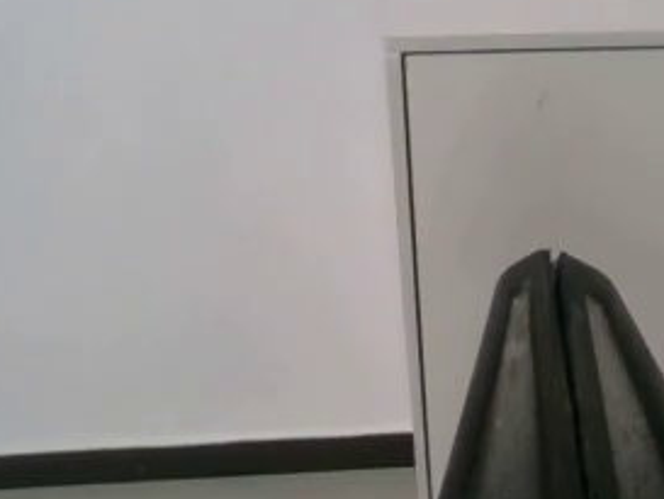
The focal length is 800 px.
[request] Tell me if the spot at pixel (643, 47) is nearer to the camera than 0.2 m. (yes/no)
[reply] no
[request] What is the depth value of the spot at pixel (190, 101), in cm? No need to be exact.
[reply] 84 cm
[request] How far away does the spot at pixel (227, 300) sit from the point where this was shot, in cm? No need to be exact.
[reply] 99 cm
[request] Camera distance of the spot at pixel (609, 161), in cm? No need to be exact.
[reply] 52 cm
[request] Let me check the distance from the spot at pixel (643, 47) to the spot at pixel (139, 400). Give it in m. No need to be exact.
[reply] 0.84 m
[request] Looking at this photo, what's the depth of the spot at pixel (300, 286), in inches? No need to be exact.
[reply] 38 in
